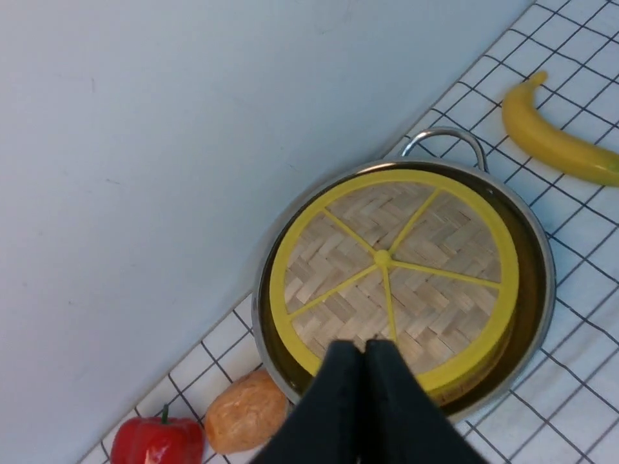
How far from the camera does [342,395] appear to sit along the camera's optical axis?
91 millimetres

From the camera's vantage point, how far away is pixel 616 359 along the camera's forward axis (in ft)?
1.60

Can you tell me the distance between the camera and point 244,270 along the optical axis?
0.60m

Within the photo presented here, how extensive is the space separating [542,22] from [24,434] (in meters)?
0.71

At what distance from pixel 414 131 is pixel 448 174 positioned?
0.309 feet

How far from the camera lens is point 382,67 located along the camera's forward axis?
21.52 inches

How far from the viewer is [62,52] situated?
1.203 feet

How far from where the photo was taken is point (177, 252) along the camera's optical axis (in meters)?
0.52

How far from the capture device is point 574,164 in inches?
22.37

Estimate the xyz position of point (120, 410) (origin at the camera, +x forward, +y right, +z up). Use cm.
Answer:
(60.3, -19.0, -18.1)

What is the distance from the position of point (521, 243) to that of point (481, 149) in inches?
6.08

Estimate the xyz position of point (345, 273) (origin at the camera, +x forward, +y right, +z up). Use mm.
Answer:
(508, 32, -37)

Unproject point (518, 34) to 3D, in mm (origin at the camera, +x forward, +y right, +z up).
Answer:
(698, 254, 241)

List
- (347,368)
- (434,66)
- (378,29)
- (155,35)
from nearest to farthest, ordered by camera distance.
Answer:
(347,368), (155,35), (378,29), (434,66)

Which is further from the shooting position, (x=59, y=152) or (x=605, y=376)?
(x=605, y=376)

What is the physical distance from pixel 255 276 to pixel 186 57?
0.794 ft

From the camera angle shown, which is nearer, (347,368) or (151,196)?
(347,368)

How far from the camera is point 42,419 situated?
0.54 metres

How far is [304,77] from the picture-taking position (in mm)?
494

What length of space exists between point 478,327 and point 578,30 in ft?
1.41

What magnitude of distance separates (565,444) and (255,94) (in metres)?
0.39

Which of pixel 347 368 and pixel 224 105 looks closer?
pixel 347 368

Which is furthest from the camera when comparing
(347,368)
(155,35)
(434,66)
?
(434,66)
